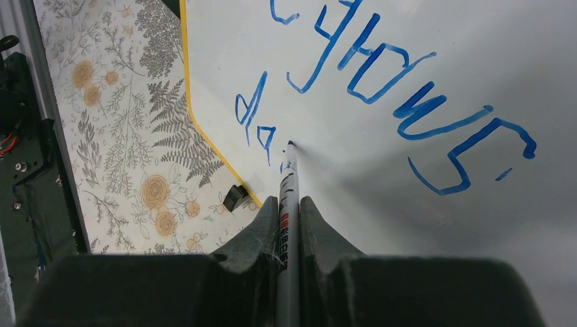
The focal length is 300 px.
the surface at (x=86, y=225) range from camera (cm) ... 37
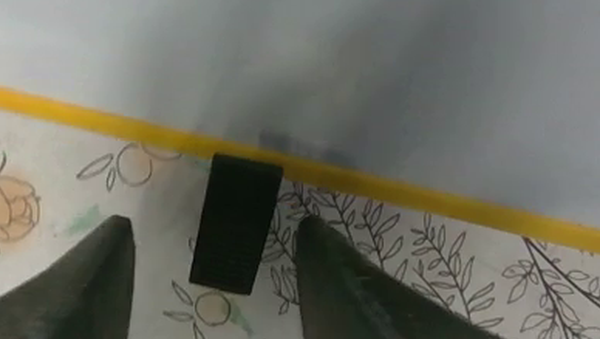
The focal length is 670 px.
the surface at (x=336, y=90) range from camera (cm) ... 16
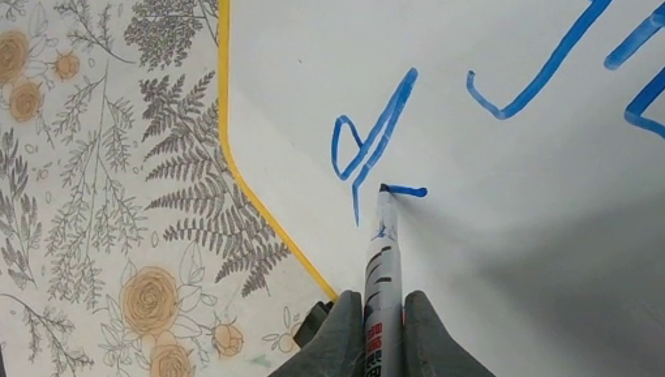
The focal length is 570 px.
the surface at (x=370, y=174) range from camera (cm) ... 20
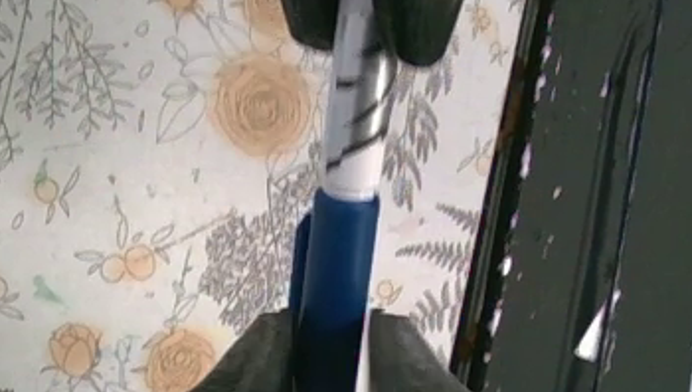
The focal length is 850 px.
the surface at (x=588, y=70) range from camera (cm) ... 40
